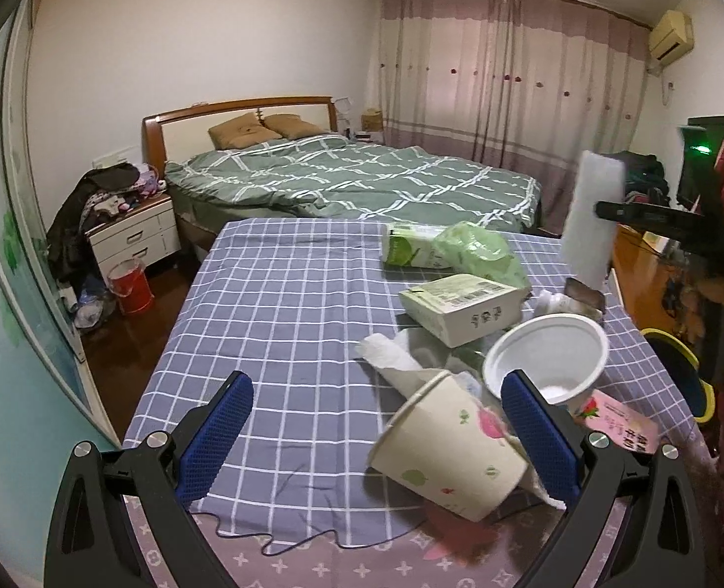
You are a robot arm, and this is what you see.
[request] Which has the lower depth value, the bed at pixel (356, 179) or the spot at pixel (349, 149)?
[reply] The nearer to the camera, of the bed at pixel (356, 179) and the spot at pixel (349, 149), is the bed at pixel (356, 179).
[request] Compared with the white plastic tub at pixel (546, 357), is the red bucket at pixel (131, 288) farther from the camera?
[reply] yes
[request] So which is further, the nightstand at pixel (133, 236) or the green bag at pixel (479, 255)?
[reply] In this photo, of the nightstand at pixel (133, 236) and the green bag at pixel (479, 255), the more distant one is the nightstand.
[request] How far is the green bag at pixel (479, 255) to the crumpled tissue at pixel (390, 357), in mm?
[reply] distance from the green bag at pixel (479, 255) to the crumpled tissue at pixel (390, 357) is roughly 183 millimeters
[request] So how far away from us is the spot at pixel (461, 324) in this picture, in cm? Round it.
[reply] In this image, the depth of the spot at pixel (461, 324) is roughly 23 centimeters.
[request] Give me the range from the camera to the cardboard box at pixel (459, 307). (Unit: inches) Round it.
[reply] Looking through the camera, the cardboard box at pixel (459, 307) is about 9 inches away.
